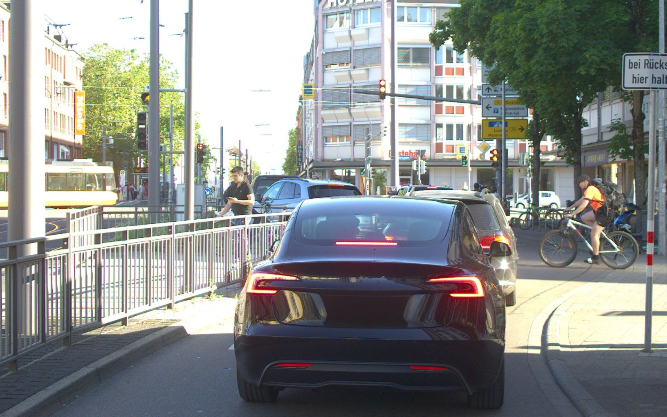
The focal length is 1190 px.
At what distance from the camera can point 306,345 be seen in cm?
752

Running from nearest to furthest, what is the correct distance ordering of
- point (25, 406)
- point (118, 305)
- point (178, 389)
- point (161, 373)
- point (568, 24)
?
point (25, 406)
point (178, 389)
point (161, 373)
point (118, 305)
point (568, 24)

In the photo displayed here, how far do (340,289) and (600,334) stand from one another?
5.39m

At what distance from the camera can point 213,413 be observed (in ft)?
26.0

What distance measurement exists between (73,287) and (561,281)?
10428 mm

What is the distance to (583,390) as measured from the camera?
885 cm

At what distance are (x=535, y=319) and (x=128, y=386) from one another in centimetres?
623

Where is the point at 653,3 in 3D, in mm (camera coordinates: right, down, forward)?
(8207, -5079, 30270)

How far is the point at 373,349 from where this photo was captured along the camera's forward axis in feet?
24.3

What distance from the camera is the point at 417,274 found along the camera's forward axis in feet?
24.4

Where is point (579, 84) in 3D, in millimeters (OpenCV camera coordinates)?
(7305, -3502, 34967)

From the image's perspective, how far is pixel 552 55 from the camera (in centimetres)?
2903

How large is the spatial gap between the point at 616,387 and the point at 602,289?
8.73 metres

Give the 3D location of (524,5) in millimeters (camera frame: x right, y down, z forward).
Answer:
(5878, -6021, 36236)

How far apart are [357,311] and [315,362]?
1.35ft

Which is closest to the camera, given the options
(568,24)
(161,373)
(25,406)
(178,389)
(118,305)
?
(25,406)

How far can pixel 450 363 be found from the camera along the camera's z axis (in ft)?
24.3

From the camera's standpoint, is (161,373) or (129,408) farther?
(161,373)

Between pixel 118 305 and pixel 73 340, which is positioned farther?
pixel 118 305

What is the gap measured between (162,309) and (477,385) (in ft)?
18.8

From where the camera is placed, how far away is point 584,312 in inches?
562

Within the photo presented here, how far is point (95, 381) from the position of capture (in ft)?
28.5

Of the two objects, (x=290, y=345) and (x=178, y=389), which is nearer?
(x=290, y=345)
